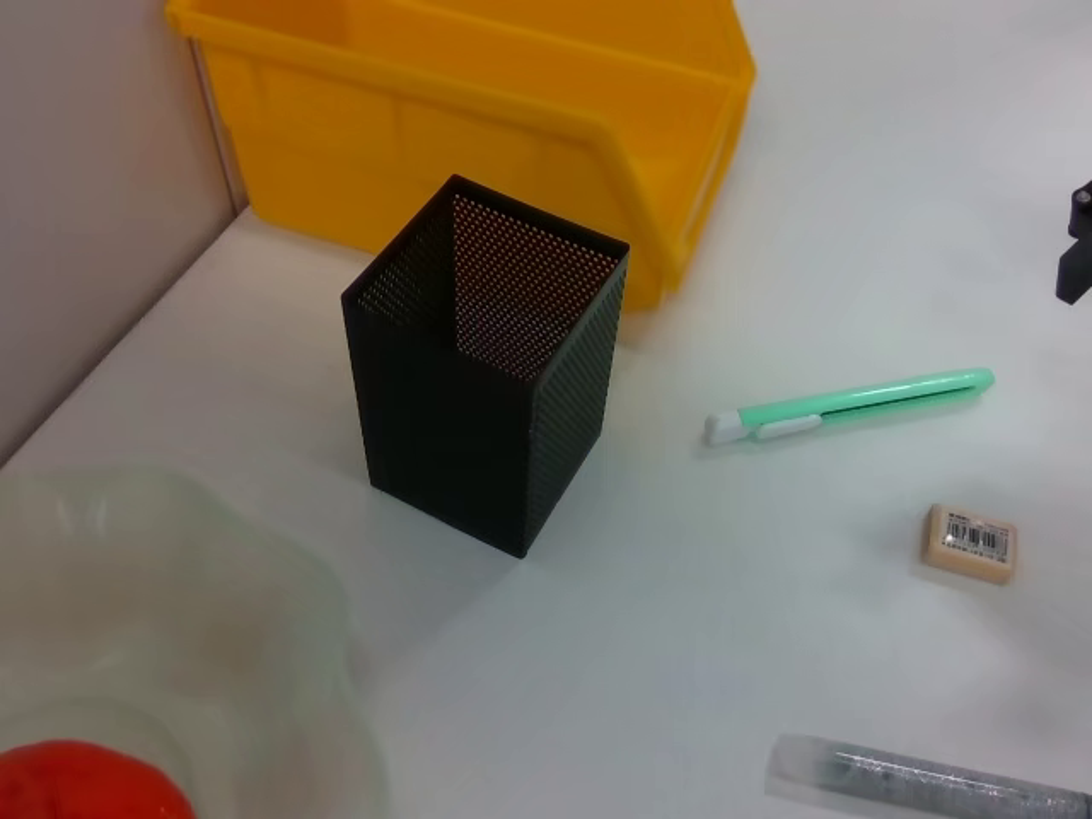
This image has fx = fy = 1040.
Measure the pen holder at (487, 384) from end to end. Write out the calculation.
Physical size ≈ 12.6 cm
Edges: (414, 505), (534, 208)
Size in the image = √((534 − 414)² + (505 − 208)²) = 320 px
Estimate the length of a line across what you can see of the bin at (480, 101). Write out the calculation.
Physical size ≈ 23.1 cm
Edges: (232, 166), (729, 166)
Size in the image = 729 − 232 = 497 px
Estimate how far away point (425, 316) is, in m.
0.396
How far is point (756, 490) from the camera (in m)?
0.426
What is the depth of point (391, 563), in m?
0.400
